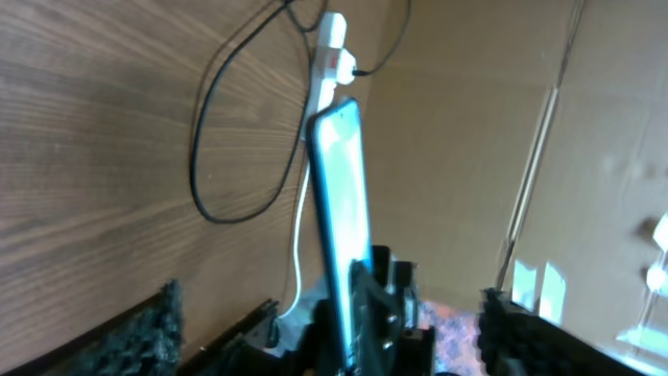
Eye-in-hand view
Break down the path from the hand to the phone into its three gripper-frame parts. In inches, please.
0.0 inches right; 0.9 inches up; 4.0 inches forward
